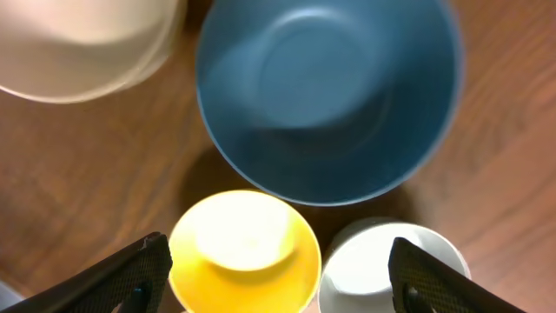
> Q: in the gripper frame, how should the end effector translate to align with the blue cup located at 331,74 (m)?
Right by 0.046 m, up by 0.035 m
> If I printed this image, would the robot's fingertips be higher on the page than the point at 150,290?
Yes
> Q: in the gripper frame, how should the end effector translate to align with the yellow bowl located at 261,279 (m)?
Left by 0.013 m, down by 0.142 m
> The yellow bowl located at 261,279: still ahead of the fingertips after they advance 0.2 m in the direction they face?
No
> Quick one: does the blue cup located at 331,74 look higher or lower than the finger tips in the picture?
Higher
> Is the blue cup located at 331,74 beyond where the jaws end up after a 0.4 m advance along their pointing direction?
No
